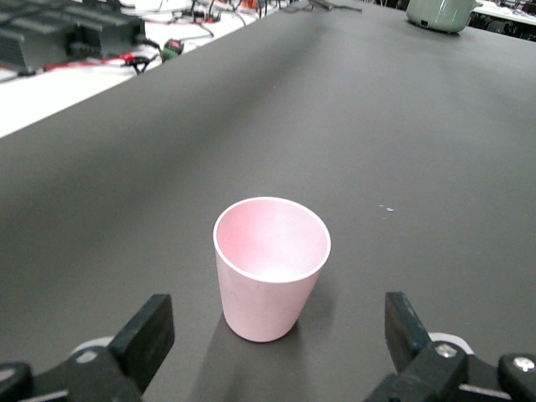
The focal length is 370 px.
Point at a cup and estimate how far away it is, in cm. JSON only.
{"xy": [270, 265], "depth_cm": 29.5}
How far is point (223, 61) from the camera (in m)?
0.728
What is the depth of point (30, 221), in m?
0.316
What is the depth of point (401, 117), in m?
0.649
